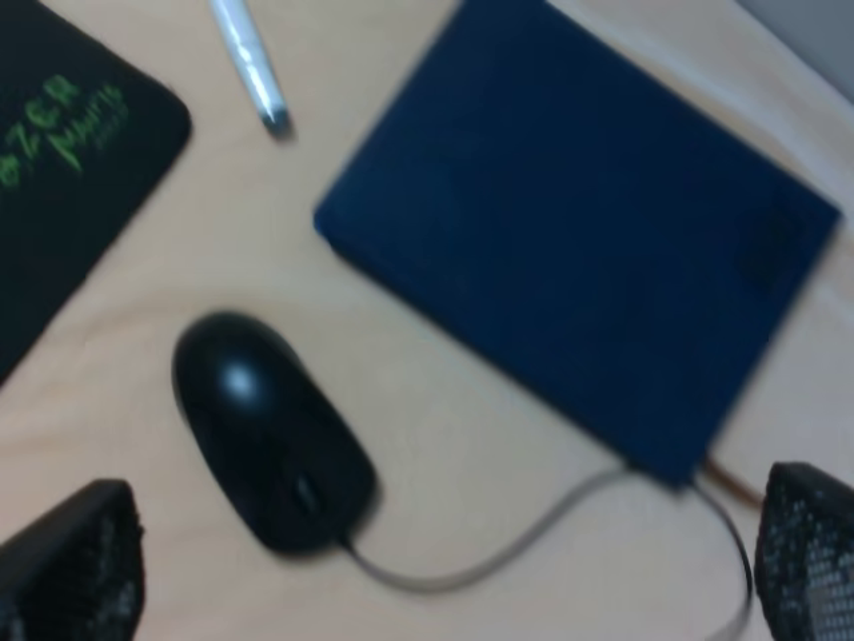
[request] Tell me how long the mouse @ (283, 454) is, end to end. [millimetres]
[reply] 112 millimetres
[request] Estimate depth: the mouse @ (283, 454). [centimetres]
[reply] 33.8 centimetres
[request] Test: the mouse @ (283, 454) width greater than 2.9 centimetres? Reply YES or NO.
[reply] YES
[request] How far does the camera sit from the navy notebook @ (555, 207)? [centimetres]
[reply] 38.6 centimetres
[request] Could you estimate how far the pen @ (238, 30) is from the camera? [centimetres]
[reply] 39.5 centimetres
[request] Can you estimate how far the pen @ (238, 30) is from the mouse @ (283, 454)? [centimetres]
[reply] 20.6 centimetres
